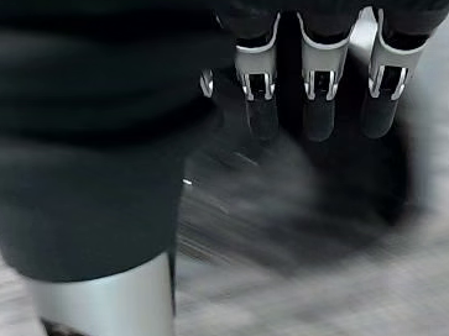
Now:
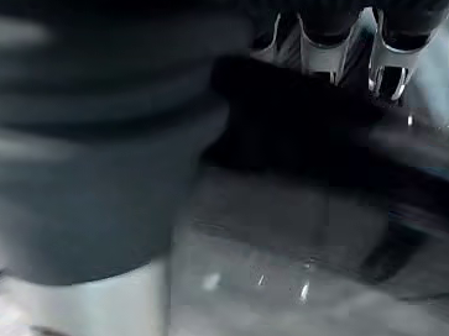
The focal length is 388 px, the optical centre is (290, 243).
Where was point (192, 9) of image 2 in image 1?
on the gripper
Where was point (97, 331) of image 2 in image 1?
on the gripper
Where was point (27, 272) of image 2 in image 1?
on the gripper
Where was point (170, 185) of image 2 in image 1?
on the gripper
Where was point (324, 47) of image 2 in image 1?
on the gripper
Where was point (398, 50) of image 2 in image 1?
on the gripper
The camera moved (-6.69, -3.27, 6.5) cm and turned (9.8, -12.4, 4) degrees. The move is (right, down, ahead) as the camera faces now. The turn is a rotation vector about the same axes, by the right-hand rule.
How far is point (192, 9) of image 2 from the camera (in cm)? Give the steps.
Match in image 1: it moves with the camera, so can't triangulate
Depth by eye ≈ 5.3 cm
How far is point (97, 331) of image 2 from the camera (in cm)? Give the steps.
Match in image 1: it moves with the camera, so can't triangulate
Depth by eye ≈ 7.3 cm
